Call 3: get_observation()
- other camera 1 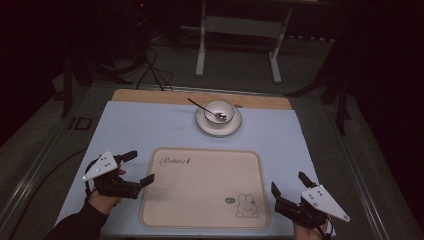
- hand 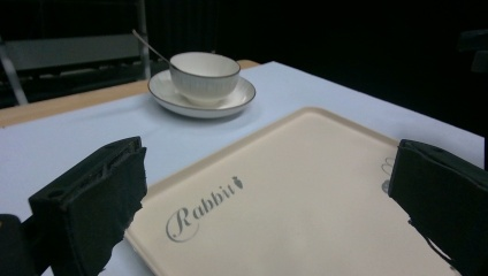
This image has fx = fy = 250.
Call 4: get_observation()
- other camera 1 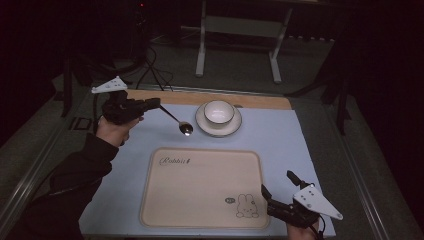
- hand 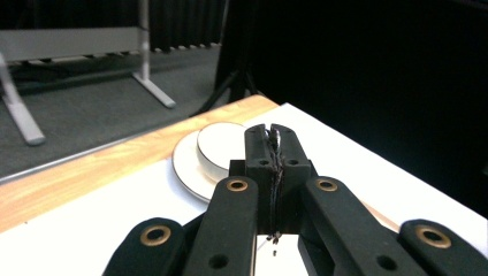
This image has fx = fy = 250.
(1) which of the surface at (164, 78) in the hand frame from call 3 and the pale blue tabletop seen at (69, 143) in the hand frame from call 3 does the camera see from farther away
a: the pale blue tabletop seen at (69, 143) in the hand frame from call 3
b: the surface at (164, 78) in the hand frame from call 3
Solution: b: the surface at (164, 78) in the hand frame from call 3
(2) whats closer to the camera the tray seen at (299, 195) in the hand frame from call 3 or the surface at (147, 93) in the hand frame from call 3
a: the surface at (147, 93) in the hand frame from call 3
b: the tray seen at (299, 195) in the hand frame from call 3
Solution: b: the tray seen at (299, 195) in the hand frame from call 3
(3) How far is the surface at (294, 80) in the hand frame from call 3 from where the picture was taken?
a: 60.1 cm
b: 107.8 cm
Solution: a: 60.1 cm
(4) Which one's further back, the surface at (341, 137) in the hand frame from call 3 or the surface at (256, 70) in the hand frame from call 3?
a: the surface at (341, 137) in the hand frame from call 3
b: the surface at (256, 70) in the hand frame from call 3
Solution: b: the surface at (256, 70) in the hand frame from call 3
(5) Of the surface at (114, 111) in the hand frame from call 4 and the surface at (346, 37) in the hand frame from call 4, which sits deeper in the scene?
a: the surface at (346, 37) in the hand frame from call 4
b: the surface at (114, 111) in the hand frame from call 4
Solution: b: the surface at (114, 111) in the hand frame from call 4
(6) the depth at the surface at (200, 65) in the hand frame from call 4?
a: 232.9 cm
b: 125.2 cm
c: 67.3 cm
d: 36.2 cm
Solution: a: 232.9 cm
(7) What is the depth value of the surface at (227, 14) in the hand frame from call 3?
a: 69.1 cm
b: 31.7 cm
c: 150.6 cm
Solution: c: 150.6 cm
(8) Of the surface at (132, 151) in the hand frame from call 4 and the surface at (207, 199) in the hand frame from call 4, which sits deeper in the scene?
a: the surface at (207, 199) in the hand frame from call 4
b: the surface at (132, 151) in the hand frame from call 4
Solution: b: the surface at (132, 151) in the hand frame from call 4
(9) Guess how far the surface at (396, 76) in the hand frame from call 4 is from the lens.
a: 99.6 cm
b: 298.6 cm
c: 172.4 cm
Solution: a: 99.6 cm
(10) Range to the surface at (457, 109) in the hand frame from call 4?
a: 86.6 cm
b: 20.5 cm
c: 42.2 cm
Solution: a: 86.6 cm
